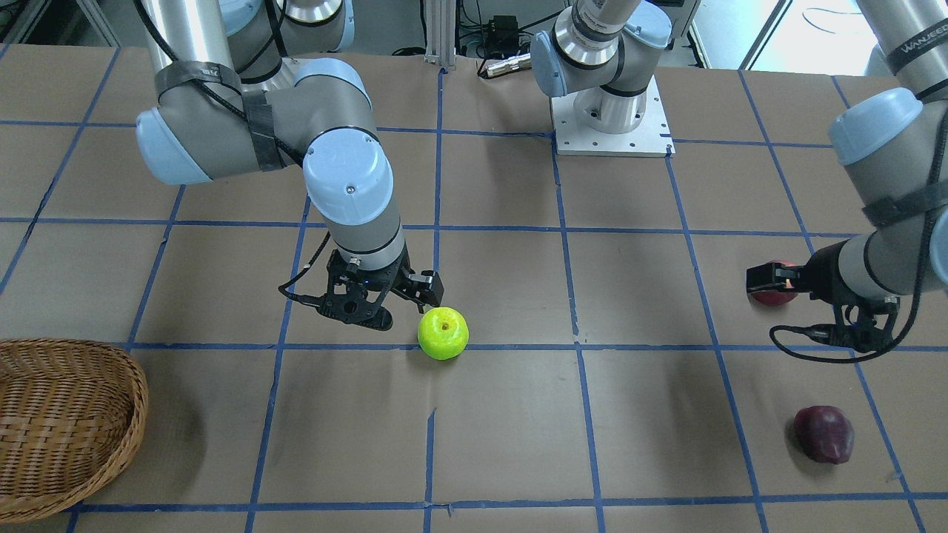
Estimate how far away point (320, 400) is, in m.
0.803
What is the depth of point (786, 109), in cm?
117.5
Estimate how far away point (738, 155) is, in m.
1.098
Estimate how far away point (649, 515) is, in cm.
74.0
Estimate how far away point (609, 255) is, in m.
0.955
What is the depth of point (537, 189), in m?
1.030
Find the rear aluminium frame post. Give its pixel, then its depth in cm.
(440, 50), 116.0 cm
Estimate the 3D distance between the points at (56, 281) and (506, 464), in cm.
81.4
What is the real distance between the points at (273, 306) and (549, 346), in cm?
47.0
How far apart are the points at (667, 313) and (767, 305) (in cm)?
17.9
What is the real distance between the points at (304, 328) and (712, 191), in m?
0.826
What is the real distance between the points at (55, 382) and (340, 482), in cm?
45.9
